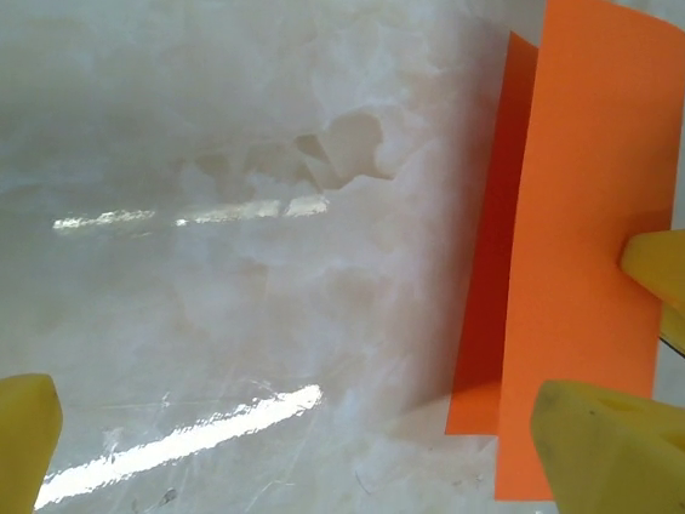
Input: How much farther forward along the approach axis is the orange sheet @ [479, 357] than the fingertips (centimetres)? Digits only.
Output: 10.2
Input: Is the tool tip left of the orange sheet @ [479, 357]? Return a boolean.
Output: True
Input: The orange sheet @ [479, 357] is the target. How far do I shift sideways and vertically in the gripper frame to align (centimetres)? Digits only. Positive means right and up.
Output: 8.5, -7.8
